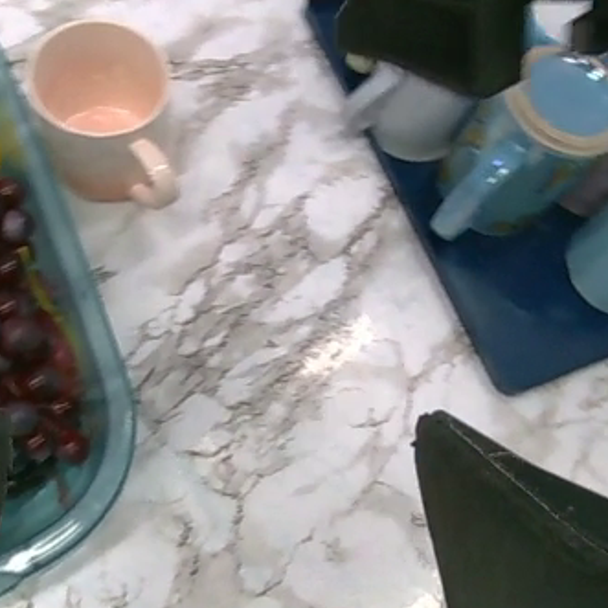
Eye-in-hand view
If you had to nudge the light blue faceted mug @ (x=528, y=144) out of the gripper's reach, which direction, right or left, in the camera frame would you nudge it? Return JSON. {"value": "right"}
Should a planner that only sees the left half of the picture be able to grasp the light blue faceted mug? Return JSON. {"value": "no"}
Which side of the dark blue tray @ (x=533, y=327) would you tap to send it toward the middle of the picture, left or right? Return JSON. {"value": "right"}
